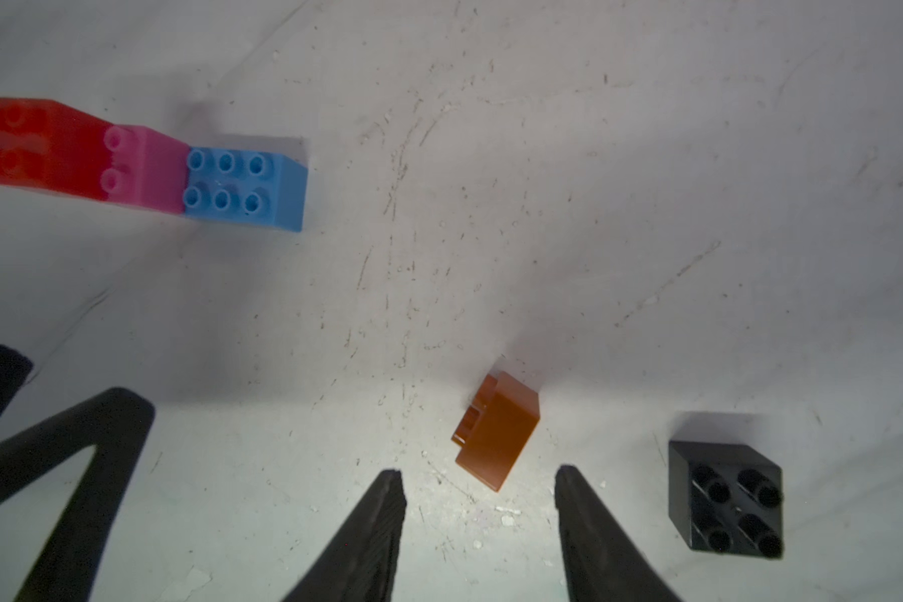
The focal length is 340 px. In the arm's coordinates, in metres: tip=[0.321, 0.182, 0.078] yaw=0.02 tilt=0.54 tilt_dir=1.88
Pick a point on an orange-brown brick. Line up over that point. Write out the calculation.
Orange-brown brick: pixel (497, 430)
Where the gripper would land: (491, 443)
Gap right in the picture ≈ 0.002 m
Gap up in the picture ≈ 0.004 m
Picture right, in the arm's axes = (cos(yaw), sin(yaw)) = (cos(0.02), sin(0.02)) = (1.000, 0.020)
Picture up, in the arm's axes = (-sin(yaw), cos(yaw)) = (-0.020, 1.000)
Move = gap right * picture right + gap up * picture up = 0.002 * (1.000, 0.020) + 0.004 * (-0.020, 1.000) = (0.002, 0.004) m
Target = tip + move = (0.321, 0.182) + (0.002, 0.004) = (0.323, 0.186) m
Distance to move = sqrt(0.002^2 + 0.004^2) = 0.004 m
Lined up to begin with (within 0.02 m)? 0.004 < 0.02, so yes
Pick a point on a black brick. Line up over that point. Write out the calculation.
Black brick: pixel (726, 498)
Where the gripper would land: (491, 443)
Gap right in the picture ≈ 0.085 m
Gap up in the picture ≈ -0.017 m
Picture right, in the arm's axes = (cos(yaw), sin(yaw)) = (cos(0.02), sin(0.02)) = (1.000, 0.020)
Picture up, in the arm's axes = (-sin(yaw), cos(yaw)) = (-0.020, 1.000)
Move = gap right * picture right + gap up * picture up = 0.085 * (1.000, 0.020) + (-0.017) * (-0.020, 1.000) = (0.085, -0.015) m
Target = tip + move = (0.321, 0.182) + (0.085, -0.015) = (0.406, 0.167) m
Distance to move = sqrt(0.085^2 + (-0.015)^2) = 0.086 m
Lined up to begin with (within 0.02 m)? 0.086 >= 0.02, so no
